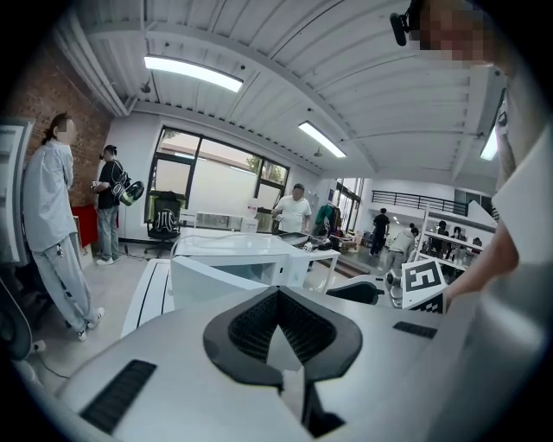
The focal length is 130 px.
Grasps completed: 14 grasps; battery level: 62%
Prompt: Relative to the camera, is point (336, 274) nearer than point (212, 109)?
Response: no

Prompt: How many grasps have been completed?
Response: 14 grasps

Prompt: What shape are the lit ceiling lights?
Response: They are long, narrow rectangles.

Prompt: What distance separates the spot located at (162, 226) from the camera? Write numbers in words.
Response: one hundred eighty-six centimetres

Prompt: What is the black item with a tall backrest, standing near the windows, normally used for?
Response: Sitting on

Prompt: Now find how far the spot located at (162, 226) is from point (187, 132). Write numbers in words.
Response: two hundred twenty-two centimetres

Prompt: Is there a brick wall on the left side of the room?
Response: Yes, there is.

